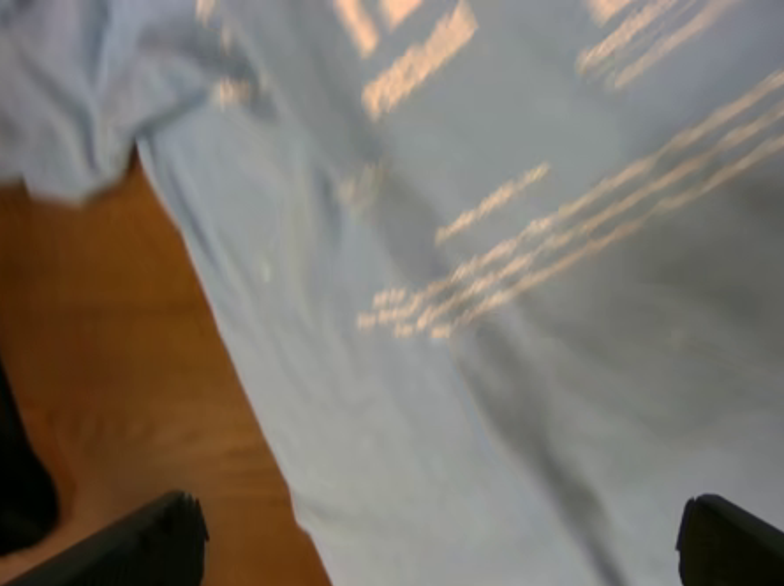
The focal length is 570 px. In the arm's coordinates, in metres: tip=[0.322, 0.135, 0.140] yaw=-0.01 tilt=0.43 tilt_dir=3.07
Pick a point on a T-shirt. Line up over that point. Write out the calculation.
T-shirt: pixel (596, 234)
Going straight down, the gripper lands at: (605, 268)
Error right in the image ≈ -0.005 m
Error up in the image ≈ 0.012 m
Image right, in the arm's axes = (cos(yaw), sin(yaw)) = (cos(-0.01), sin(-0.01)) = (1.000, -0.010)
Image up, in the arm's axes = (-sin(yaw), cos(yaw)) = (0.010, 1.000)
Move = error right * image right + error up * image up = -0.005 * (1.000, -0.010) + 0.012 * (0.010, 1.000) = (-0.005, 0.012) m
Goal = tip + move = (0.322, 0.135) + (-0.005, 0.012) = (0.317, 0.147) m
Distance to move = sqrt((-0.005)^2 + 0.012^2) = 0.013 m
Lined up before moving (within 0.02 m)? 0.013 < 0.02, so yes
